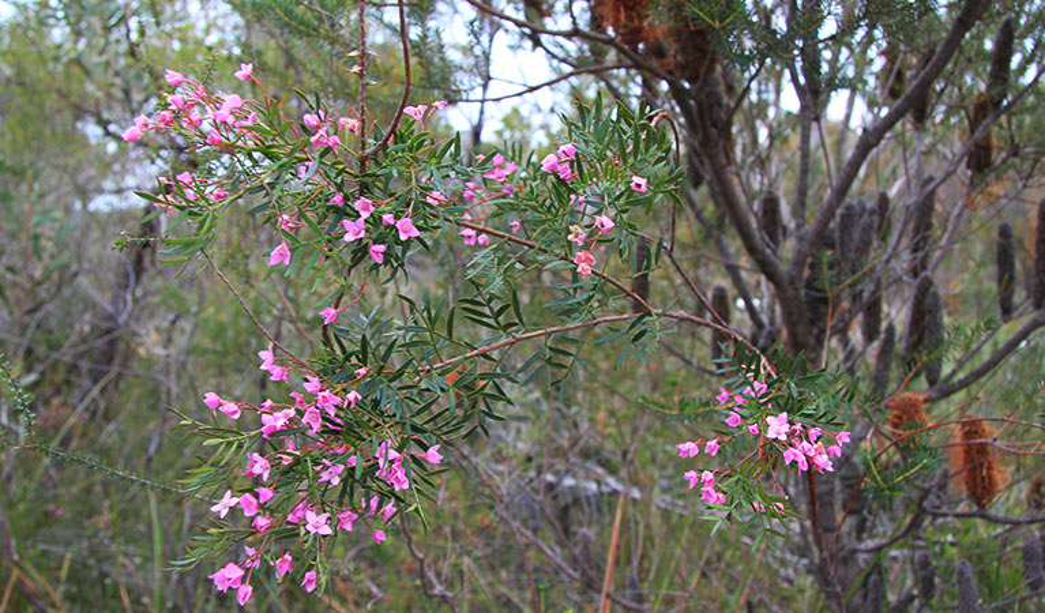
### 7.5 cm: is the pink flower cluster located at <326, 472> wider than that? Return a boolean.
true

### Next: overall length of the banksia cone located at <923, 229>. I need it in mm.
154

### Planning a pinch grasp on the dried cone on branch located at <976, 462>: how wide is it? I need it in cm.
6.1

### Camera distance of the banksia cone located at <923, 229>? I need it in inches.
51.1

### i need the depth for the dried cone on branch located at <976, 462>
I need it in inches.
41.8

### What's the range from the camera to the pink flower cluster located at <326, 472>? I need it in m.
0.674

